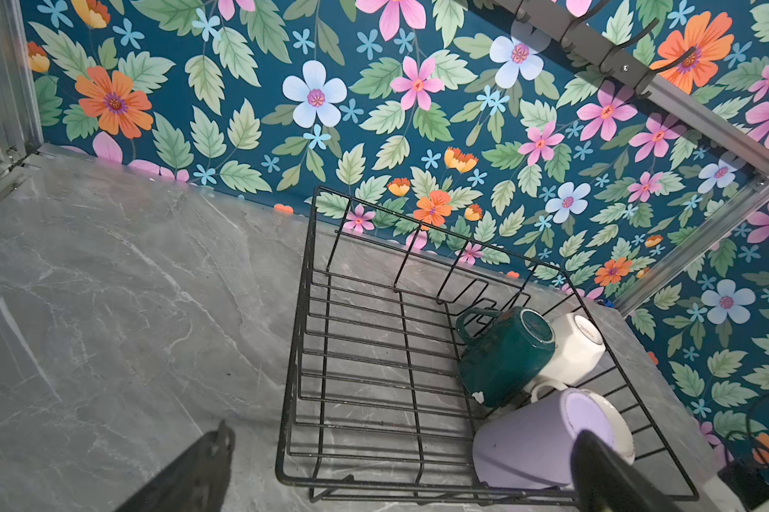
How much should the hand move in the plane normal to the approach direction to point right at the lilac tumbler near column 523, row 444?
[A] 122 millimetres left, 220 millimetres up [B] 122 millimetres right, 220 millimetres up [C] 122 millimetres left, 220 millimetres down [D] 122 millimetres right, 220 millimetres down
[D] 122 millimetres right, 220 millimetres down
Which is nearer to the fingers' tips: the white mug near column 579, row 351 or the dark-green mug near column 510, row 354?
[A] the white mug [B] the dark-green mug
[B] the dark-green mug
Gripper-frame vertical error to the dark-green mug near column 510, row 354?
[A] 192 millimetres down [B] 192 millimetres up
[A] 192 millimetres down
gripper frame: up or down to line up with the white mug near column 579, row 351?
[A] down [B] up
[A] down
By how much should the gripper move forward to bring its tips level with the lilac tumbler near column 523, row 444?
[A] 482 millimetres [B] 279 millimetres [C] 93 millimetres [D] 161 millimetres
[D] 161 millimetres
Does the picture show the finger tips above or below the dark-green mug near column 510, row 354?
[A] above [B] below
[B] below
